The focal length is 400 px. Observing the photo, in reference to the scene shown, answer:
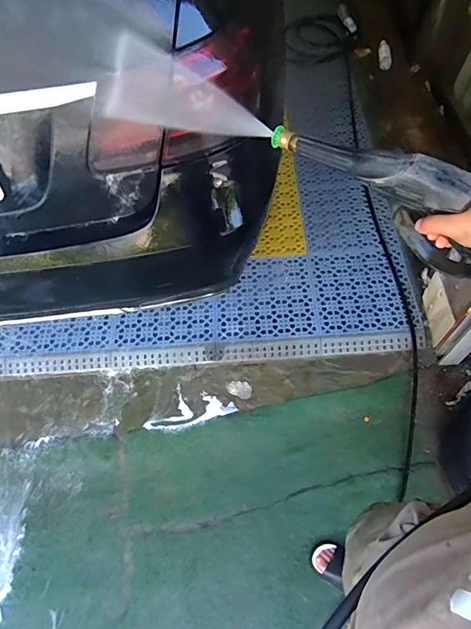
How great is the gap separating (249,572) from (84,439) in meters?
0.737

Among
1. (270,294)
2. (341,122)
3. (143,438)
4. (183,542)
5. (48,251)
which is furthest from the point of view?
(341,122)

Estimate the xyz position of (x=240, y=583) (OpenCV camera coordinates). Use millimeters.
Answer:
(16, 858, 1212)

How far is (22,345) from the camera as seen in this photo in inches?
61.40

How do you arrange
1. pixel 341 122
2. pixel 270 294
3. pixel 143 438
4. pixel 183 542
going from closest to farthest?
pixel 183 542 → pixel 143 438 → pixel 270 294 → pixel 341 122

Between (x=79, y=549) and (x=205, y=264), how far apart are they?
3.367 ft

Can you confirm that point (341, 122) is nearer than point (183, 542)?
No

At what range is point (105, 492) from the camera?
4.557ft

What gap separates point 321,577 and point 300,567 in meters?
0.068

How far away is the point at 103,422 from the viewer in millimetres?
1488

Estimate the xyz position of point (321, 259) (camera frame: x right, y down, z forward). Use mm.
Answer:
(377, -236, 1770)

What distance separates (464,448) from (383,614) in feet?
3.452

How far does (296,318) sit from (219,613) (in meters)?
1.052

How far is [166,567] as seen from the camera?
4.131 ft

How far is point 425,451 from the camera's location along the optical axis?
1.327m

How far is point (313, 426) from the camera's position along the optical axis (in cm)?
142.8

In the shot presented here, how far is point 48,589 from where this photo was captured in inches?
49.35

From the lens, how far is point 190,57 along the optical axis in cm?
79.2

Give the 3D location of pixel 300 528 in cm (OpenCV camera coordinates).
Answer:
(21.6, 70.8, 126.5)

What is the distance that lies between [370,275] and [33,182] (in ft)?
4.173

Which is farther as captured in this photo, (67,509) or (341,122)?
(341,122)

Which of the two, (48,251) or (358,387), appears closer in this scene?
(48,251)

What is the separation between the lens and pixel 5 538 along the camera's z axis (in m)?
1.319
